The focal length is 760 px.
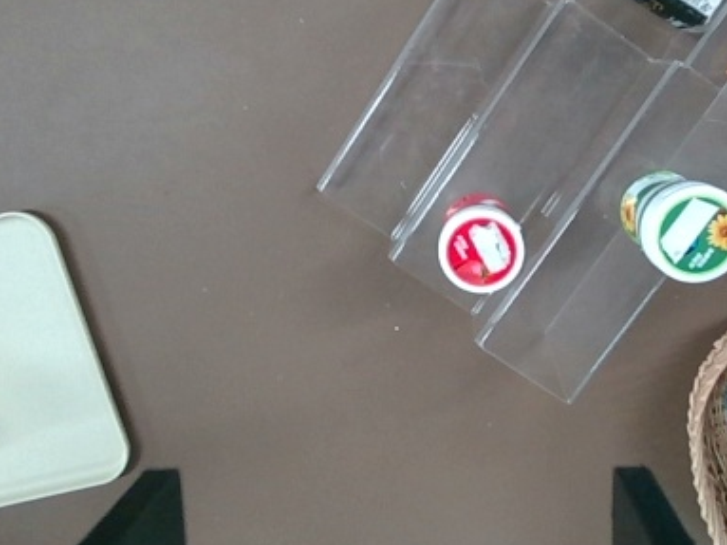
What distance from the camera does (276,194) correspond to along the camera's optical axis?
0.617m

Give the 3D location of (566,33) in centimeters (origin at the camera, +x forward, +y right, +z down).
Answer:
(55.6, 15.6, -18.5)

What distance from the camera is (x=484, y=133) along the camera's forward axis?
58.2 centimetres

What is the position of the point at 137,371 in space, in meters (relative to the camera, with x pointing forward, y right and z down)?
(0.674, -0.189, 0.082)

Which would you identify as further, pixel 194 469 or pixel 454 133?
pixel 194 469

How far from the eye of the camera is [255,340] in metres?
0.653

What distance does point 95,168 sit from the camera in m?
0.632

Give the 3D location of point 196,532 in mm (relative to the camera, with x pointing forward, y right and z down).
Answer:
(718, -146, 231)

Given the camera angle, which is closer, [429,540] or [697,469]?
[697,469]

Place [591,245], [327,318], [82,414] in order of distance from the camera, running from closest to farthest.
1. [591,245]
2. [327,318]
3. [82,414]

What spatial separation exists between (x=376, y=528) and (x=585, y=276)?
295mm

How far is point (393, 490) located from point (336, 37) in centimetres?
38.5

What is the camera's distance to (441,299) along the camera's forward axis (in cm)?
62.3

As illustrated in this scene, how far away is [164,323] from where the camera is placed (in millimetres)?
660

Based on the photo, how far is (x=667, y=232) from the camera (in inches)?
15.02

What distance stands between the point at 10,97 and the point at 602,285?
48.3cm

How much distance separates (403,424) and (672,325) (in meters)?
0.242

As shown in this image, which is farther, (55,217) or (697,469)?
(55,217)

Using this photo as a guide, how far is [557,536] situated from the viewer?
66.3cm

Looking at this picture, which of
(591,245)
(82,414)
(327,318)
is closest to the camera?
(591,245)

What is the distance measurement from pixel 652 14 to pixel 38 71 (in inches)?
18.85

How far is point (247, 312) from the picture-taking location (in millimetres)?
647

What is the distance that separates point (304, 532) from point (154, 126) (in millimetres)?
370
